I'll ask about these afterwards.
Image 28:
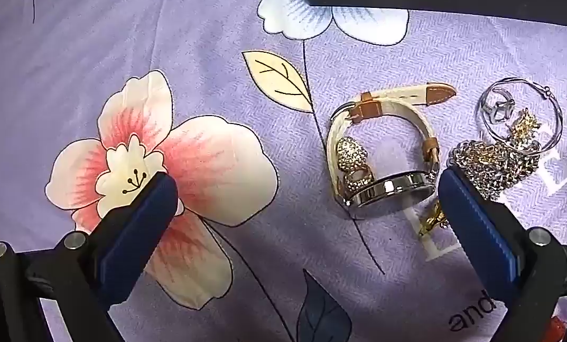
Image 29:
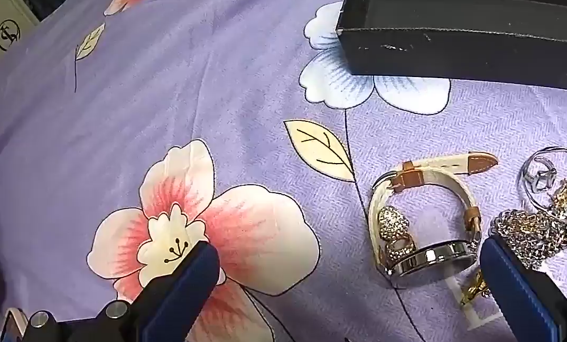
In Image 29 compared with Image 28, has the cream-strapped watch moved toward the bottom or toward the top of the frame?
Toward the bottom.
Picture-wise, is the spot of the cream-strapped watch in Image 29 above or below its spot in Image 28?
Below.
